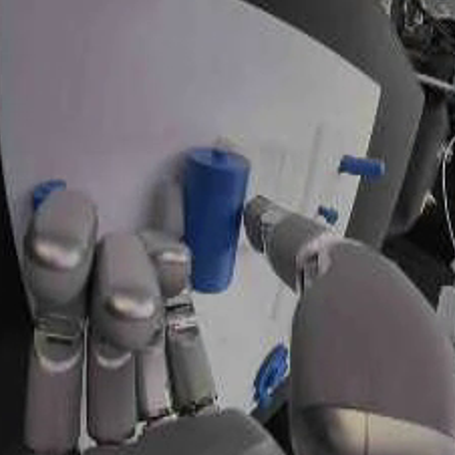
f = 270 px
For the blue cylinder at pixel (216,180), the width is 3 cm.
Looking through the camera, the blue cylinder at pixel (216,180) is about 13 cm away.
